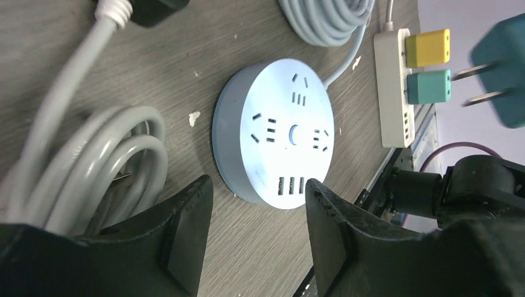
### To open up the sideways distance to the teal plug at pixel (427, 83), should the arm shift left or right as seen by the wrist camera?
left

### Placing a thin print of this photo face up on a lightbox and looking down, which side would the teal plug at pixel (427, 83) appear on: right or left?
right

### If the picture were mirrored vertically, on which side of the round white socket hub would the yellow plug at pixel (427, 46) show up, left or right?
right

### Starting a slow upward pan at the bottom of the picture, which would a viewer see before the other: the teal plug at pixel (427, 83) or the round white socket hub?
the round white socket hub

### If the yellow plug at pixel (427, 46) swapped spots with whatever lies at the centre of the frame, would the yellow plug at pixel (427, 46) head left or right?
left

### Stretching a string straight from the camera to each, which of the yellow plug at pixel (427, 46) or the round white socket hub needs more string?
the yellow plug

